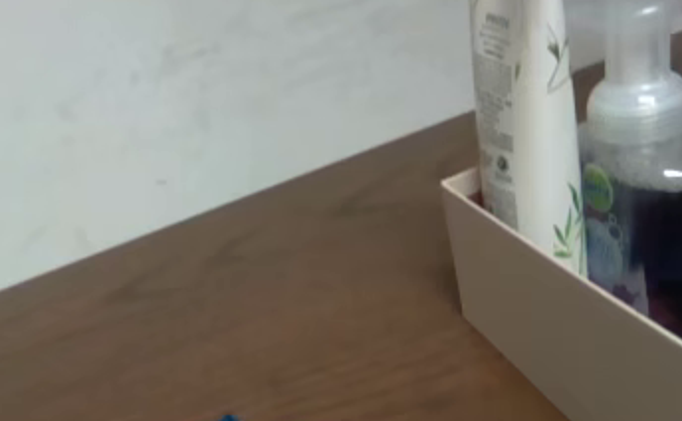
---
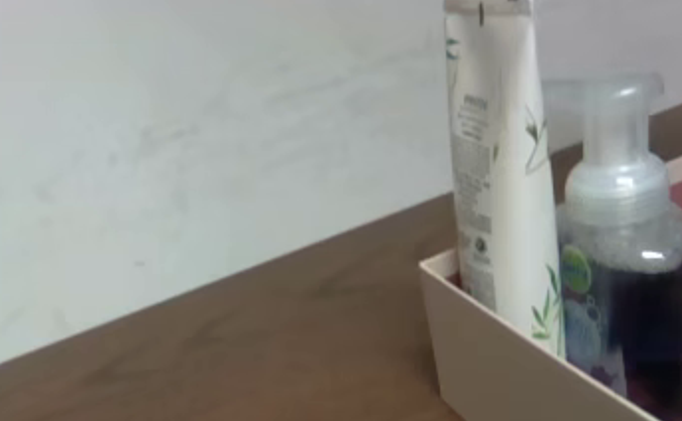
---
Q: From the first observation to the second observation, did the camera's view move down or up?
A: up
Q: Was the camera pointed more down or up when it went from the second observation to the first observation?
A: down
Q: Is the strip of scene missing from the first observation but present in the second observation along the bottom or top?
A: top
